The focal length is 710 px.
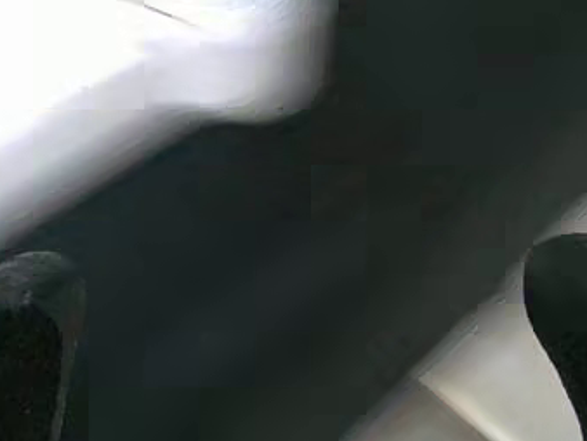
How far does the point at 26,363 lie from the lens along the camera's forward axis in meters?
0.08

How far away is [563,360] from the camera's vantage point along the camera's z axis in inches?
3.49

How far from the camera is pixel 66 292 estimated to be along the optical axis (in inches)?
3.58

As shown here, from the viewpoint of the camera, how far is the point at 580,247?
9.3 centimetres

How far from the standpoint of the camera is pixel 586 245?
93mm

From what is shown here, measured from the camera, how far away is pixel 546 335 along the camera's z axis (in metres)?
0.09
